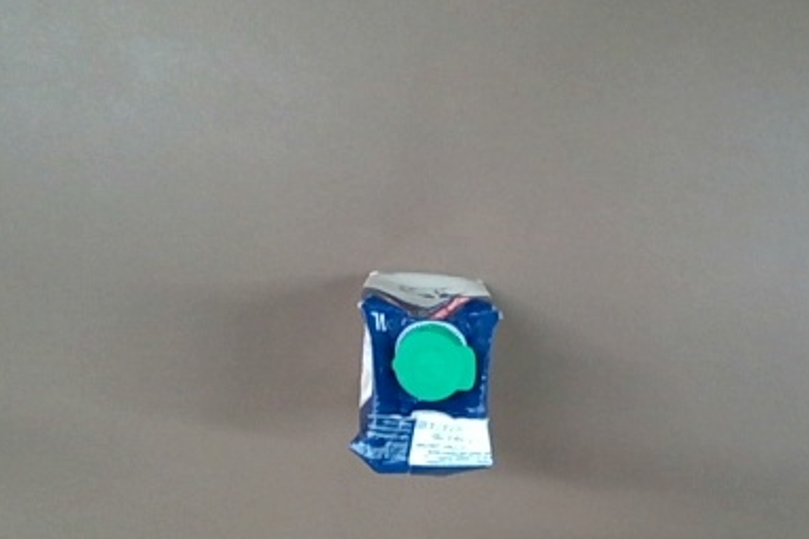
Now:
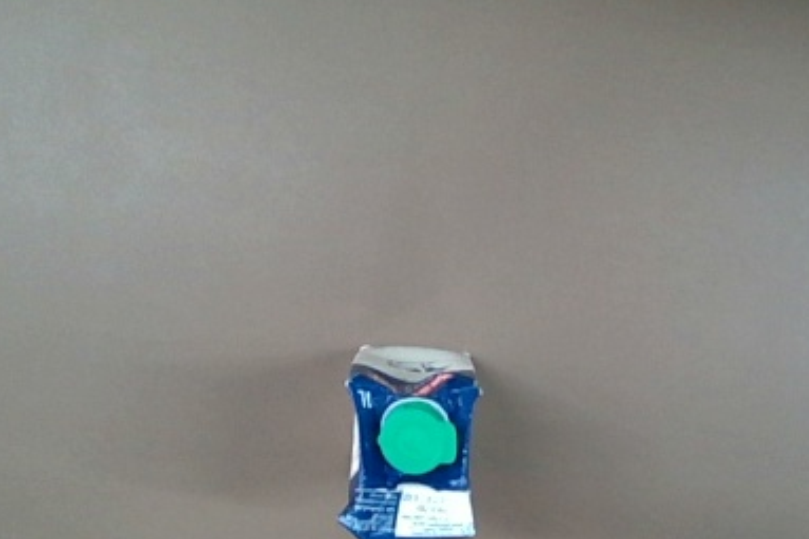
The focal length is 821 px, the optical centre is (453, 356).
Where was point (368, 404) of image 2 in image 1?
[382, 327]
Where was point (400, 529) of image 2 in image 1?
[414, 457]
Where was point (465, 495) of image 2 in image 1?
[483, 423]
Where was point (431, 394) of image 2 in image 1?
[448, 317]
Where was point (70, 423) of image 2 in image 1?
[70, 348]
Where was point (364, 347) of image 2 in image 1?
[374, 273]
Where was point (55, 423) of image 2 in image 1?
[54, 348]
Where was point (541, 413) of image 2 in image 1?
[556, 344]
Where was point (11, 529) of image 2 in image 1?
[11, 455]
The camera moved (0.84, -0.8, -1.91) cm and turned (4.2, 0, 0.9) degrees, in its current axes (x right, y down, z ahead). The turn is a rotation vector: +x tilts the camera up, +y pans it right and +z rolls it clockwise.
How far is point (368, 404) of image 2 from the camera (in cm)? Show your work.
In image 1: (382, 327)
Lens distortion: small
With the camera's turn undone = (382, 327) rotated by (-4.2, 0, -0.9) degrees = (382, 388)
Parallax in y = 388 - 404 = -16 px
Pixels from centre = 388 - 356 = 32 px
Depth = (focal length * move down - pixels from centre * move ahead) / parallax = (821 * (-0.8) - 32 * (-1.91)) / (-16) = (-656.8 - (-61.12)) / (-16) = -595.68 / (-16) = 37.2 cm
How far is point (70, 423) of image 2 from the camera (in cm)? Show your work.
In image 1: (70, 348)
Lens distortion: small
With the camera's turn undone = (70, 348) rotated by (-4.2, 0, -0.9) degrees = (70, 414)
Parallax in y = 414 - 423 = -9 px, too small to triangulate
Estimated depth ~ 55.9 cm
